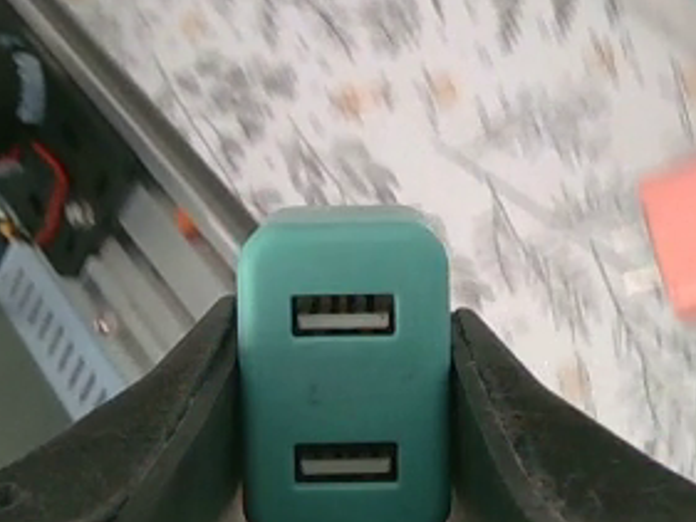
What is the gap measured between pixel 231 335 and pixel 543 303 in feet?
0.644

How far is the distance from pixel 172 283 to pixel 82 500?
351 mm

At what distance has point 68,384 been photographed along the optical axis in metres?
0.465

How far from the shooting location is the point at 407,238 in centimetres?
11.7

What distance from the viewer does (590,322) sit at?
29.8 centimetres

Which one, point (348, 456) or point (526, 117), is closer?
point (348, 456)

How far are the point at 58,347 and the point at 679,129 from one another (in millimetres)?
312

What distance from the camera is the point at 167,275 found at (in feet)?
1.392

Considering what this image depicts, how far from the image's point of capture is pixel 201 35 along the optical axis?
412 mm

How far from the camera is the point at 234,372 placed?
121 mm

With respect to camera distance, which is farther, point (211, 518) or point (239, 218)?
point (239, 218)

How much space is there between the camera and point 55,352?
0.471 metres

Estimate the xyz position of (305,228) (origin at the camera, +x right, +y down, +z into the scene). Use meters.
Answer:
(-0.005, -0.004, 0.118)

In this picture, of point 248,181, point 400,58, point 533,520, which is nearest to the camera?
point 533,520

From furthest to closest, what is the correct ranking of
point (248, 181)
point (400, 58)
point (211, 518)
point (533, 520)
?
point (248, 181) > point (400, 58) > point (211, 518) > point (533, 520)

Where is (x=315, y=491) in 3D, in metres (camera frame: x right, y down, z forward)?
(-0.004, 0.028, 0.119)

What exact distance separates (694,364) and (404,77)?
13.9 centimetres

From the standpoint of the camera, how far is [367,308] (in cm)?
11.8

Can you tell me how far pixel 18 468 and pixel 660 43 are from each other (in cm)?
24.8

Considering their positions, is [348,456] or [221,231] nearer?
[348,456]

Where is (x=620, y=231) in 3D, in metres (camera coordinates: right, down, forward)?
(0.082, -0.009, 0.292)

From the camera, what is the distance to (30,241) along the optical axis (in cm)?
47.9
